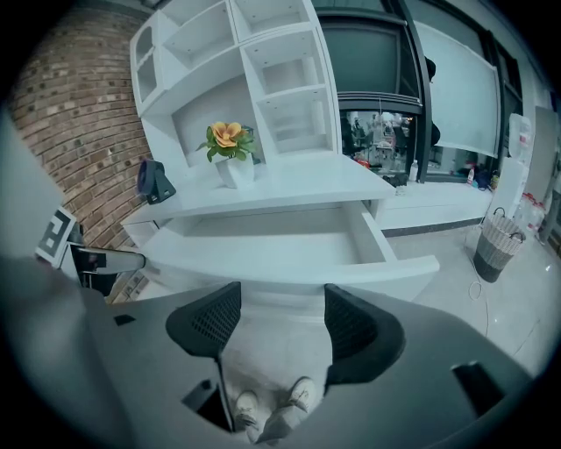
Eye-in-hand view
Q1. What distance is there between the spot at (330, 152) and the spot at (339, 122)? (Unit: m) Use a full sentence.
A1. The spot at (330, 152) and the spot at (339, 122) sit about 0.113 m from each other.

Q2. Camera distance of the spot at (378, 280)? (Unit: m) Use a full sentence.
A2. The camera sees the spot at (378, 280) at a depth of 0.088 m.

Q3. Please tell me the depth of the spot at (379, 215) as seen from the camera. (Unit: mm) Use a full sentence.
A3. The spot at (379, 215) appears at a camera distance of 197 mm.

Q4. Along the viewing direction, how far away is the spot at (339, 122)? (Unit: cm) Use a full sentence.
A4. The distance from the camera to the spot at (339, 122) is 38.1 cm.

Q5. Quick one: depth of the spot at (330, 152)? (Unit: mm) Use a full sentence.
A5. Seen from the camera, the spot at (330, 152) lies at a depth of 453 mm.

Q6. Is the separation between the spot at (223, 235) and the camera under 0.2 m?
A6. no

